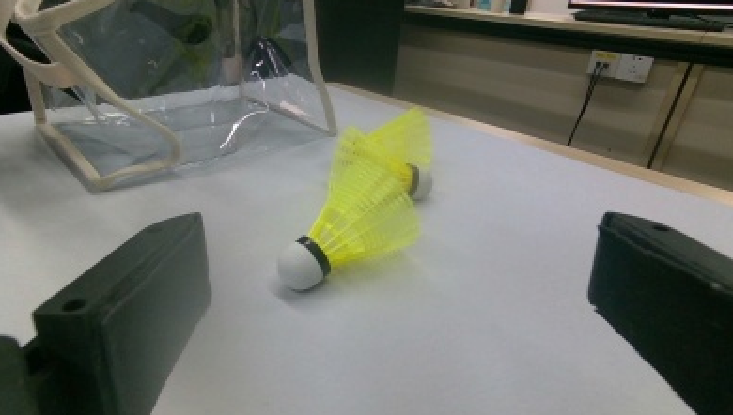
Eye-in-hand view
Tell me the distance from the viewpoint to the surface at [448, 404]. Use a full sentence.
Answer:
Along the camera's viewing axis, the surface at [448, 404] is 6.8 in out.
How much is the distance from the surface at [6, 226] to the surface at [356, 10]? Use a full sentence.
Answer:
The surface at [356, 10] lies at a distance from the surface at [6, 226] of about 41.1 in.
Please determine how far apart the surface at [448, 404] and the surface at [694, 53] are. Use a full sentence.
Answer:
The estimated distance from the surface at [694, 53] to the surface at [448, 404] is 59.4 in.
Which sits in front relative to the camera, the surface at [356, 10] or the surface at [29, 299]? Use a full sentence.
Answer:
Of the surface at [356, 10] and the surface at [29, 299], the one in front from the camera's view is the surface at [29, 299].
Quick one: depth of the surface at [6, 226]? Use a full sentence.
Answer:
The z-distance from the camera to the surface at [6, 226] is 10.6 in.
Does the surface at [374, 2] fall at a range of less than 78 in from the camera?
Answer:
yes
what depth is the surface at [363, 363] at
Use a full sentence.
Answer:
The surface at [363, 363] is at a depth of 7.4 in.
